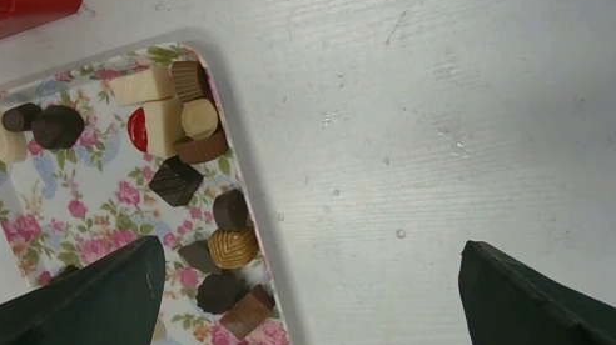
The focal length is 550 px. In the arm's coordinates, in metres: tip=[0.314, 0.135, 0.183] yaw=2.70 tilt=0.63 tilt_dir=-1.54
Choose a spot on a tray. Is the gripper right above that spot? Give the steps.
Tray: pixel (75, 220)
Spot straight below the gripper: (411, 119)
Gap right in the image ~ -0.244 m
Gap up in the image ~ -0.092 m
Image right, in the arm's axes = (cos(yaw), sin(yaw)) = (cos(2.70), sin(2.70)) = (-0.904, 0.427)
Image up, in the arm's axes = (-sin(yaw), cos(yaw)) = (-0.427, -0.904)
Move = gap right * image right + gap up * image up = -0.244 * (-0.904, 0.427) + (-0.092) * (-0.427, -0.904) = (0.260, -0.021) m
New position = tip + move = (0.314, 0.135) + (0.260, -0.021) = (0.574, 0.114) m
Distance to move = sqrt(0.260**2 + (-0.021)**2) = 0.261 m
Lined up (within 0.02 m)? 0.261 >= 0.02, so no
